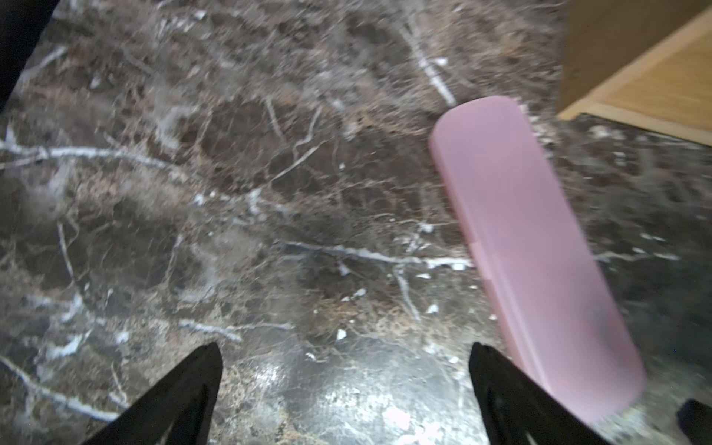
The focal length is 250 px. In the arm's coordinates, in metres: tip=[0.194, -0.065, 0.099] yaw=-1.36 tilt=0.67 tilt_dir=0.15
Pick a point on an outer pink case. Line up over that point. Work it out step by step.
Outer pink case: at (569, 343)
Where the gripper would land: (344, 315)
Error right in the picture ≈ 0.144 m
Error up in the picture ≈ -0.014 m
Picture right, in the arm's axes = (cos(yaw), sin(yaw)) = (cos(-1.36), sin(-1.36)) = (0.209, -0.978)
Picture up, in the arm's axes = (-sin(yaw), cos(yaw)) = (0.978, 0.209)
Move = error right × picture right + error up × picture up = 0.144 × (0.209, -0.978) + (-0.014) × (0.978, 0.209) = (0.016, -0.144) m
New position = tip + move = (0.194, -0.065) + (0.016, -0.144) = (0.210, -0.209) m
Length of the move = √(0.016² + (-0.144)²) = 0.145 m
Already lined up (within 0.02 m)? 0.145 ≥ 0.02, so no
